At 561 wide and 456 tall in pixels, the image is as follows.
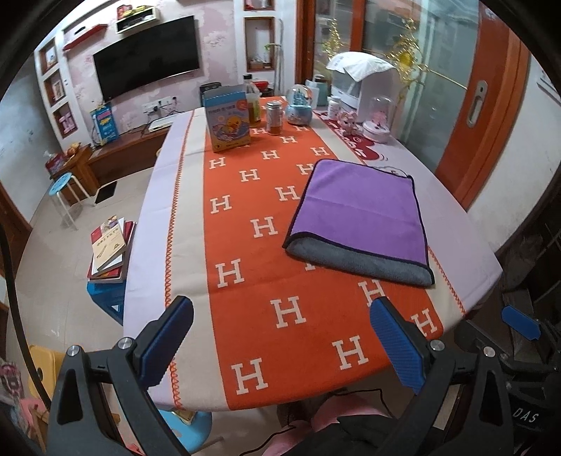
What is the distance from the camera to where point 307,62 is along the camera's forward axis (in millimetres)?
1271

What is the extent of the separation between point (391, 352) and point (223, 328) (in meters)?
0.27

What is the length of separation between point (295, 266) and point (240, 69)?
2134 mm

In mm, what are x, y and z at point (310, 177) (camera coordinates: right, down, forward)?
(76, -145, 508)

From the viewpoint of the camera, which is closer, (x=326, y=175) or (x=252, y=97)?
(x=326, y=175)

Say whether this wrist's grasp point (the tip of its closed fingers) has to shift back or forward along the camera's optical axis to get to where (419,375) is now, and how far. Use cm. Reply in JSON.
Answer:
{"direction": "back", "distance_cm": 7.4}

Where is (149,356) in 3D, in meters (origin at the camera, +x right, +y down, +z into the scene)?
(-0.050, 0.046, 0.063)

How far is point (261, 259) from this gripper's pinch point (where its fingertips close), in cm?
24.6

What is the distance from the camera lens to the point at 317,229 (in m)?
0.41

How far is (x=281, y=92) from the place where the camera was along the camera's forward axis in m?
1.81

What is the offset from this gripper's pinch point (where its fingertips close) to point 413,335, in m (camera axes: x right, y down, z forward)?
(0.057, 0.007, -0.059)

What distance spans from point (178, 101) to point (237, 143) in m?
1.86

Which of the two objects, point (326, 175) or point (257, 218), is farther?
point (326, 175)

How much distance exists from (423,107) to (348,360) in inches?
38.62

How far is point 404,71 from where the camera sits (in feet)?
1.74

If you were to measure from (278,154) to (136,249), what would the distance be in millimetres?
442

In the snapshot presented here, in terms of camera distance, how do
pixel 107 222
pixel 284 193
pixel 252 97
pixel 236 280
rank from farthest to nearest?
pixel 107 222
pixel 252 97
pixel 284 193
pixel 236 280

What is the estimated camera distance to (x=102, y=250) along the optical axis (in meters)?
0.59

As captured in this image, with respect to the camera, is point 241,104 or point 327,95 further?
point 327,95

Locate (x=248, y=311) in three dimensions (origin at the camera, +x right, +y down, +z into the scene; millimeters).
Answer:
(-47, 113, 317)

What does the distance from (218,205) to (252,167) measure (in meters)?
0.15

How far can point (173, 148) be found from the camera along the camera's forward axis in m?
0.64

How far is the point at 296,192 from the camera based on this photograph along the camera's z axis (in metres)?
0.48

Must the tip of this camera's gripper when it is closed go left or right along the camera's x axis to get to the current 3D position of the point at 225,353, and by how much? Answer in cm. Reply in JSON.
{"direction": "left", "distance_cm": 7.7}

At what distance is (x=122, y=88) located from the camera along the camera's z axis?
134.5cm

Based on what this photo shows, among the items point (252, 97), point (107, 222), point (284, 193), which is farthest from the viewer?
point (107, 222)

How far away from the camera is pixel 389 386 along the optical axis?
78.4cm
